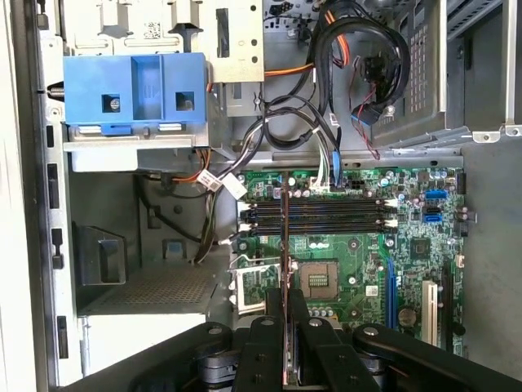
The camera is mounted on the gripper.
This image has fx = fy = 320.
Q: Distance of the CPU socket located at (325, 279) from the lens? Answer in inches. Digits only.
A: 13.6
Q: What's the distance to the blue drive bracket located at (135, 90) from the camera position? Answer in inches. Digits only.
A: 7.3
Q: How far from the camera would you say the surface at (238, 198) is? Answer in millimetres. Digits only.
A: 312
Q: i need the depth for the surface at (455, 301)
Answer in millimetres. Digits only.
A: 349
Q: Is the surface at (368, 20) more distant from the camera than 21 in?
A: No
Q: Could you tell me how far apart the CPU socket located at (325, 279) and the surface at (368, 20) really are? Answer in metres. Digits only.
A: 0.244
